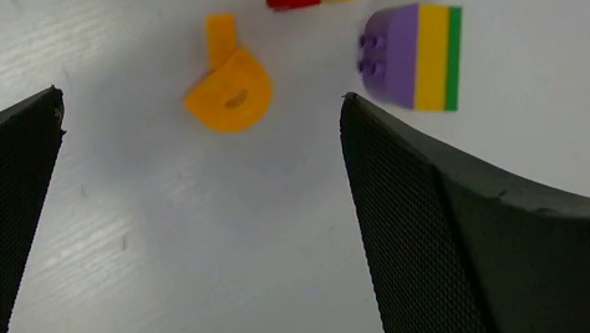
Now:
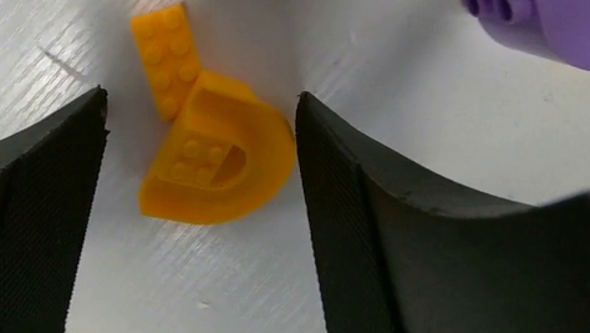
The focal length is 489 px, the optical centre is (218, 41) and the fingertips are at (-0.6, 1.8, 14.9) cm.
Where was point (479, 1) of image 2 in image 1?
[364, 65]
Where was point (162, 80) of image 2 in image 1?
[216, 48]
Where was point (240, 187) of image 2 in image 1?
[239, 112]
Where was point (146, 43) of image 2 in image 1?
[212, 28]
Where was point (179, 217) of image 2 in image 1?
[200, 115]
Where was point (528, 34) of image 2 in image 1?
[379, 82]
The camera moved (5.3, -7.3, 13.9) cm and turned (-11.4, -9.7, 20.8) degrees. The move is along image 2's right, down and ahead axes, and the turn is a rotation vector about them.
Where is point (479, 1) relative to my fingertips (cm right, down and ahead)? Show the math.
Same point in image 1: (364, 65)
Lens distortion: small
Without the rotation = (364, 65) rotated by (11.4, 9.7, -20.8) degrees = (443, -107)
Parallax in y = -107 - 1 = -108 px
Pixels from centre = -107 - 41 = -148 px
Depth = (focal length * move down - pixels from centre * move ahead) / parallax = (489 * (-7.3) - (-148) * 13.9) / (-108) = (-3569.7 - (-2057.2)) / (-108) = -1512.5 / (-108) = 14.0 cm
Right of the camera = (x - centre x) * depth / focal length = (479 - 218) * 14.0 / 489 = 7.5 cm
Down from the camera = (y - centre y) * depth / focal length = (1 - 41) * 14.0 / 489 = -1.1 cm
Offset = (right, down, depth) - fingertips = (7.5, -1.1, 14.0) - (-0.6, 1.8, 14.9) = (8.1, -2.9, -0.9) cm
Would closing now pinch that exact spot? no
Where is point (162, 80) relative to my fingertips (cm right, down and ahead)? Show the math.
Same point in image 1: (216, 48)
Lens distortion: small
Without the rotation = (216, 48) rotated by (11.4, 9.7, -20.8) degrees = (283, -64)
Parallax in y = -64 - 80 = -144 px
Pixels from centre = -64 - 41 = -105 px
Depth = (focal length * move down - pixels from centre * move ahead) / parallax = (489 * (-7.3) - (-105) * 13.9) / (-144) = (-3569.7 - (-1459.5)) / (-144) = -2110.2 / (-144) = 14.7 cm
Right of the camera = (x - centre x) * depth / focal length = (162 - 218) * 14.7 / 489 = -1.7 cm
Down from the camera = (y - centre y) * depth / focal length = (80 - 41) * 14.7 / 489 = 1.2 cm
Offset = (right, down, depth) - fingertips = (-1.7, 1.2, 14.7) - (-0.6, 1.8, 14.9) = (-1.1, -0.6, -0.2) cm
Would closing now pinch that exact spot? yes
